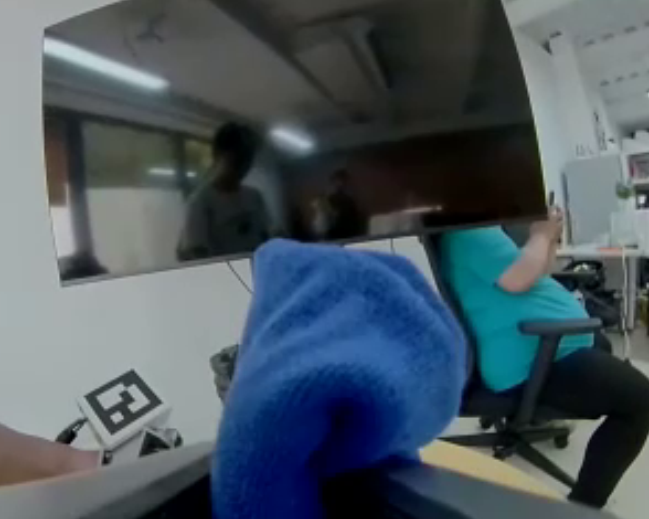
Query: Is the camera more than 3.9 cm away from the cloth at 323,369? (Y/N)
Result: Y
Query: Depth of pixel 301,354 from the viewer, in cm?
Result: 7.9 cm
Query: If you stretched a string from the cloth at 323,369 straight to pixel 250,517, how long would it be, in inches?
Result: 1.8 in
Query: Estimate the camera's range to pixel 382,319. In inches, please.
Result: 3.5 in
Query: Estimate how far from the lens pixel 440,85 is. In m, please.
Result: 0.732 m
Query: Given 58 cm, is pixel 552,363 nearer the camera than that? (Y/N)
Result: N
